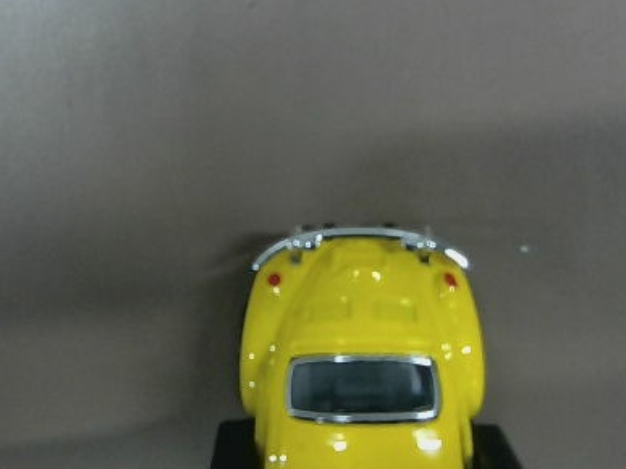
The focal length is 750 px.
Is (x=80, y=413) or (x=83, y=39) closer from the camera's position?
(x=83, y=39)

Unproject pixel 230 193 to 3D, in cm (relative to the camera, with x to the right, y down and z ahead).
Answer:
(-1.7, -0.9, 15.5)

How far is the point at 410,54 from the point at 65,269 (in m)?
0.086

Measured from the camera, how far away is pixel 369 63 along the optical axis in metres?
0.147

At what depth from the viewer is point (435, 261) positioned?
5.72 inches

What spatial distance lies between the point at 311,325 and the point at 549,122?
62 mm

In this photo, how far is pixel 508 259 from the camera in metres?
0.155

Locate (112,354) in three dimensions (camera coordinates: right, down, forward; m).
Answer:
(-0.044, 0.026, 0.166)

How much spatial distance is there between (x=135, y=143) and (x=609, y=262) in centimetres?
10.0

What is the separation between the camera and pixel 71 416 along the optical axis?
170 millimetres

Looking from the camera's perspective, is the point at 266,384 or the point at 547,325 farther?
the point at 547,325

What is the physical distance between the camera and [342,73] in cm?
14.8

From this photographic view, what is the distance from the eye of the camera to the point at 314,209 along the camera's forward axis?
15.5cm

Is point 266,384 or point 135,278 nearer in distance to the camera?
point 266,384

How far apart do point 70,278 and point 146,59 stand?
0.050 m

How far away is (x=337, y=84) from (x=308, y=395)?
0.199 ft

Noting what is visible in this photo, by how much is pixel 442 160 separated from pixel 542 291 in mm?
35

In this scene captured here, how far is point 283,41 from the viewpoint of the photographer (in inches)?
5.79

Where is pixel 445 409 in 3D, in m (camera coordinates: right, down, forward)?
(0.022, 0.030, 0.128)

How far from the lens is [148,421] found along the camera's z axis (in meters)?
0.169

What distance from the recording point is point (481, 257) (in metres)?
0.155
